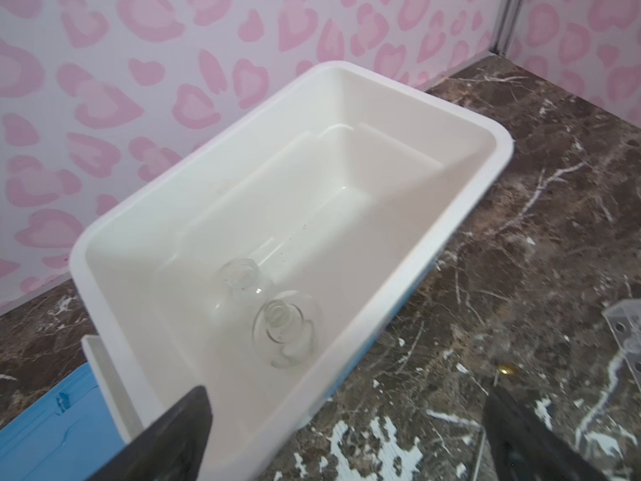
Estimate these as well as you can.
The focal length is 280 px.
What is the true length of the white storage box at (334,188), not its size in pixels, in mm?
=> Around 345 mm
How far does the camera sit from the blue lid at (61,439), in mm?
=> Around 315 mm
Depth of the white storage box at (334,188) from the viewer, in mm?
=> Around 439 mm
